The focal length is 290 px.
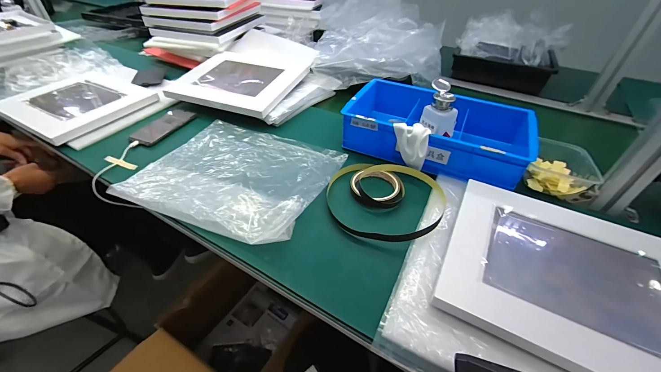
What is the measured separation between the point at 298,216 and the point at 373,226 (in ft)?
0.407

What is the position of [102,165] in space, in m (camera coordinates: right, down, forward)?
(-0.457, -0.041, 0.576)

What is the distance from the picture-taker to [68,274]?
70.3 cm

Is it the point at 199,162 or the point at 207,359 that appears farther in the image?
the point at 207,359

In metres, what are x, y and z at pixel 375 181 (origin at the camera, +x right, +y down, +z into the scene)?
(0.087, -0.008, 0.560)

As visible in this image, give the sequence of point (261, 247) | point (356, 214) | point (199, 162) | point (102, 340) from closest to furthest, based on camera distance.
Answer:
point (261, 247) → point (356, 214) → point (199, 162) → point (102, 340)

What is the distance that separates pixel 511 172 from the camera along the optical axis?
1.618 ft

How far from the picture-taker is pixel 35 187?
0.686m

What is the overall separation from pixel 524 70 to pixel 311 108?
0.737 meters

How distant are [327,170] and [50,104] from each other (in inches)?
28.03

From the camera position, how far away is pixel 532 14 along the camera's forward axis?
3.302ft

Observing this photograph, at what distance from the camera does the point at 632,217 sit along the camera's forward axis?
49.9cm

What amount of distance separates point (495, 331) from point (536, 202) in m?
0.254

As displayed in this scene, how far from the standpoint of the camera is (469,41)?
2.981ft

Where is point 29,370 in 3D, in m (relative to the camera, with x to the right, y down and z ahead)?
(-0.946, 0.580, 0.905)

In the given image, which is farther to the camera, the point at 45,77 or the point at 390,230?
the point at 45,77

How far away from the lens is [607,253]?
1.354 ft

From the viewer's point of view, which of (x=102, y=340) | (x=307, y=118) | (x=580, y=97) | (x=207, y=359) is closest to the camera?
(x=307, y=118)

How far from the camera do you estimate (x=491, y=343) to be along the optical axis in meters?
0.336

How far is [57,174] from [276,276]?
2.768ft

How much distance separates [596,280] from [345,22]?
1.050m

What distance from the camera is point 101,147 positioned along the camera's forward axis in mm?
621
